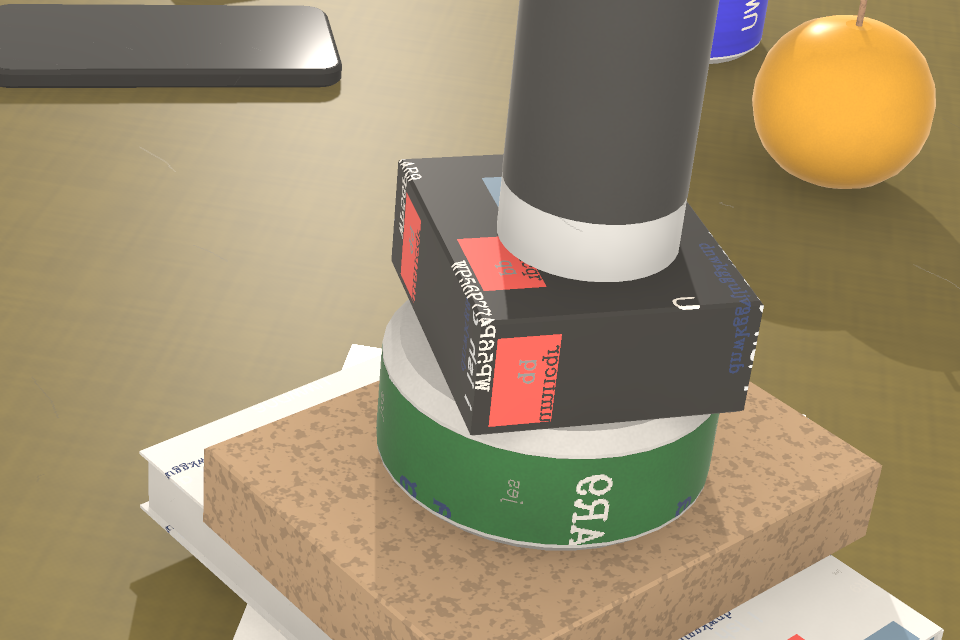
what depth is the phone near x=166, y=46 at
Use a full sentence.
From the viewpoint of this photo, the phone near x=166, y=46 is 79.1cm away.
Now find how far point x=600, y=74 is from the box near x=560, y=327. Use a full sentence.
The straight-line distance between the box near x=560, y=327 and point x=600, y=74 is 5.7cm.
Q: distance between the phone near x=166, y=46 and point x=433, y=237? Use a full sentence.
The direct distance between the phone near x=166, y=46 and point x=433, y=237 works out to 37.2cm.
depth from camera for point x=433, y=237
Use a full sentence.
Measured from the camera, point x=433, y=237 is 45.1cm away.
